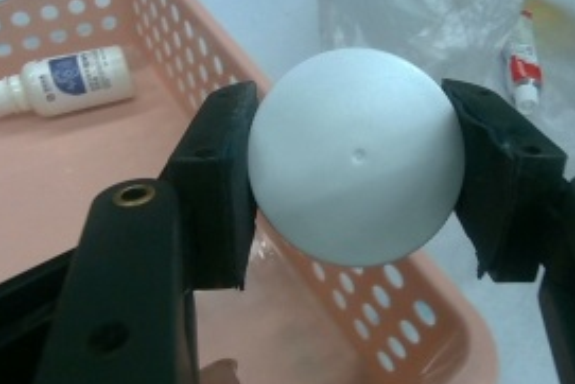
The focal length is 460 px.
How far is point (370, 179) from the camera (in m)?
0.08
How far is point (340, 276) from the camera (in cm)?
18.3
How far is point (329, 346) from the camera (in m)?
0.20
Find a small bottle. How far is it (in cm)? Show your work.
Location: (64, 83)
Opposite edges: (39, 59), (51, 116)
Apparent span = √((51 - 39)² + (116 - 59)²) = 58 px
True span ≈ 3.0 cm
Distance from the camera = focal length · true span / apparent span = 460 · 3.0 / 58 = 23.8 cm
